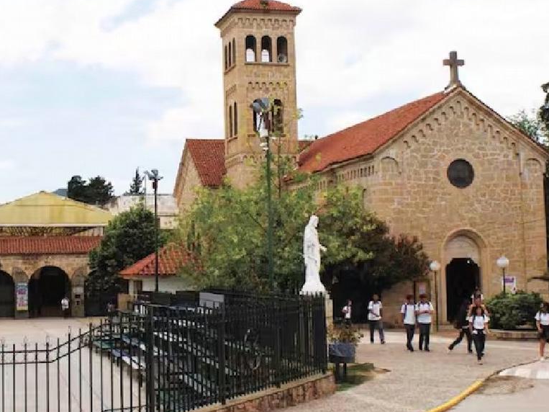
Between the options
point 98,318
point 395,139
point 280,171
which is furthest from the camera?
point 98,318

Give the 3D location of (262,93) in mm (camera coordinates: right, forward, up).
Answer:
(-650, 48509, 5978)

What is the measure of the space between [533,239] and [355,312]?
820 centimetres

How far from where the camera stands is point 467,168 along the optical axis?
3766 centimetres

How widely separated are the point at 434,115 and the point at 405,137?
1595 millimetres

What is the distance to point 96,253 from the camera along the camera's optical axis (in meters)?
51.5

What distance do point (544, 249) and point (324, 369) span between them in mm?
24175

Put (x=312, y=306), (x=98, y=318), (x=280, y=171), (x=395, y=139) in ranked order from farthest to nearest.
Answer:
(x=98, y=318) → (x=395, y=139) → (x=280, y=171) → (x=312, y=306)

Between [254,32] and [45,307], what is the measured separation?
2192 cm

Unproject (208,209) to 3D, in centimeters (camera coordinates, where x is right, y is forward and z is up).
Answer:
(-233, 3211, -14)

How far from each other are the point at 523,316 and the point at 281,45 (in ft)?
82.9

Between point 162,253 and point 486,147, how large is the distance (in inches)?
613

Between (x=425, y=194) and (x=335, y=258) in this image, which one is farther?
(x=425, y=194)

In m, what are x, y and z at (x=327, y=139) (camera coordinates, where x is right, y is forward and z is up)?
(2.69, 47.11, 3.42)

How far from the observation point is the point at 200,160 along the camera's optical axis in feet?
171

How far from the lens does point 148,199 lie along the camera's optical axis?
259 ft

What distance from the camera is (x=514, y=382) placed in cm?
1766

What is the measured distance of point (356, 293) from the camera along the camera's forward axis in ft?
118

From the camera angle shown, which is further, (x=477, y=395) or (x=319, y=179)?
(x=319, y=179)

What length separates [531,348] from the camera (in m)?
24.8

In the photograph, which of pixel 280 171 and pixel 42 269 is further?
pixel 42 269

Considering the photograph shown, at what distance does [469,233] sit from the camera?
37.5m

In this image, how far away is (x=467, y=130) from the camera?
3757cm
